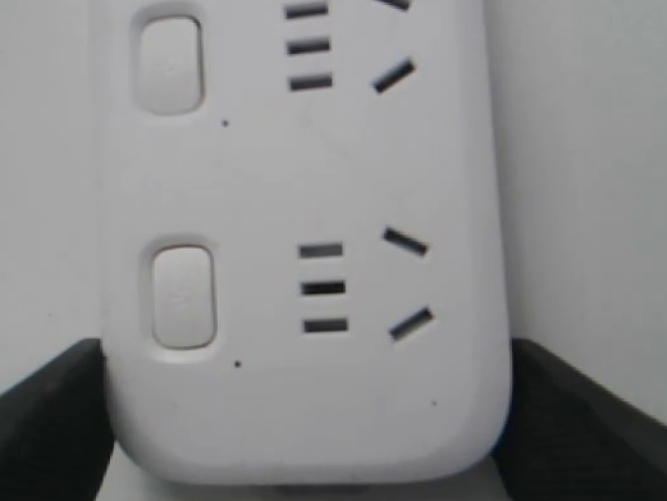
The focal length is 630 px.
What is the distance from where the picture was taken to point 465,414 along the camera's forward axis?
99 millimetres

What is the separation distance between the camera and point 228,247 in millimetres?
103

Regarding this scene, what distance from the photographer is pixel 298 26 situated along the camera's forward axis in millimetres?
104

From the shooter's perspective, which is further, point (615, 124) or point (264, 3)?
point (615, 124)

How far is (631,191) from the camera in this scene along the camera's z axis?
13.1 cm

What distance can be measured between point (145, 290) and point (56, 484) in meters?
0.032

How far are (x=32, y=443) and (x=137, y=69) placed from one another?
6.2 centimetres

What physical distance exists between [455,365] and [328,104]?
0.046m

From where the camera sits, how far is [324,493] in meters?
0.136

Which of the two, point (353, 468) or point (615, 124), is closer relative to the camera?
point (353, 468)

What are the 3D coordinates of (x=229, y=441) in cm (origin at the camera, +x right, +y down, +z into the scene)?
(-1.7, 3.1, 10.2)

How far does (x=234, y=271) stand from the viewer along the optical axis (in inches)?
4.05

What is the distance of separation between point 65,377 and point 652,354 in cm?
10.9

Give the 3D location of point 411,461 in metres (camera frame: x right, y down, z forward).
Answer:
(0.012, 0.033, 0.099)

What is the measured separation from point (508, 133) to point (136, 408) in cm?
9.1

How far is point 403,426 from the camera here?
0.099 m

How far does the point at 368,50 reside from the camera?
4.05 inches

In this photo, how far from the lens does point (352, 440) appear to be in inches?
3.92

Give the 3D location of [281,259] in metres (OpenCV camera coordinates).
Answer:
(-0.009, 0.001, 0.102)

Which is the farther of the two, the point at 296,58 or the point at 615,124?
the point at 615,124
